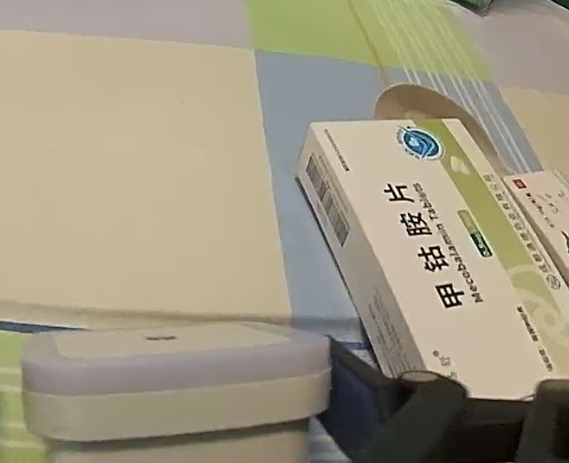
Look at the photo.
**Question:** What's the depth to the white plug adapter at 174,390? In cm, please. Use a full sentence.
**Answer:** Seen from the camera, the white plug adapter at 174,390 lies at a depth of 11.1 cm.

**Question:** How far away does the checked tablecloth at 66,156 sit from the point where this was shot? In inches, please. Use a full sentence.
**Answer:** From the lens, the checked tablecloth at 66,156 is about 9.1 in away.

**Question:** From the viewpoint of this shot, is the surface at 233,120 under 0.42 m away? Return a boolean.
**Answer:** true

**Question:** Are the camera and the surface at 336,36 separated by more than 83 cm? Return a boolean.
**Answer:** false

